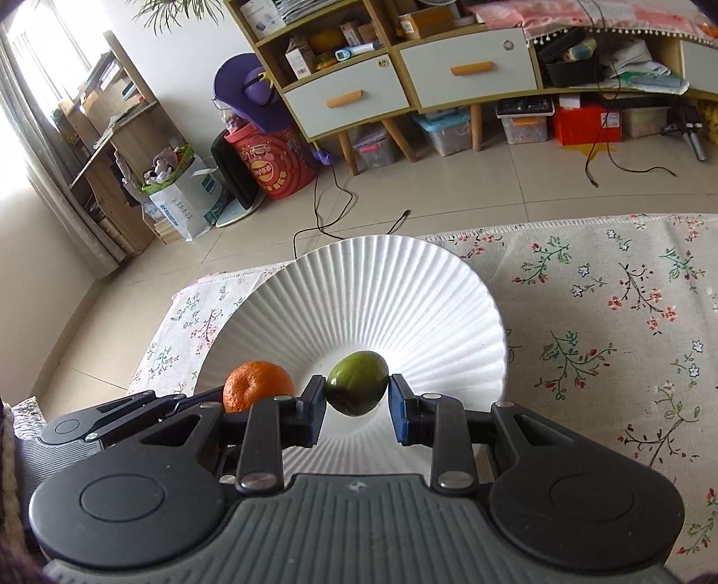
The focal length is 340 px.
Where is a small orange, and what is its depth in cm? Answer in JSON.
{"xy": [252, 382], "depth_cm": 16.3}
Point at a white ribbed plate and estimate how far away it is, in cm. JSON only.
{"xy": [402, 298], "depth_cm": 21.2}
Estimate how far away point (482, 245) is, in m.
0.240
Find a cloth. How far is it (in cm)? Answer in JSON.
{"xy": [609, 305], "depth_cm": 16.9}
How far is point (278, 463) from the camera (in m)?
0.060
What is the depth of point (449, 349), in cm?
17.2
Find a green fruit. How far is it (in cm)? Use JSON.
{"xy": [357, 382], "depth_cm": 13.7}
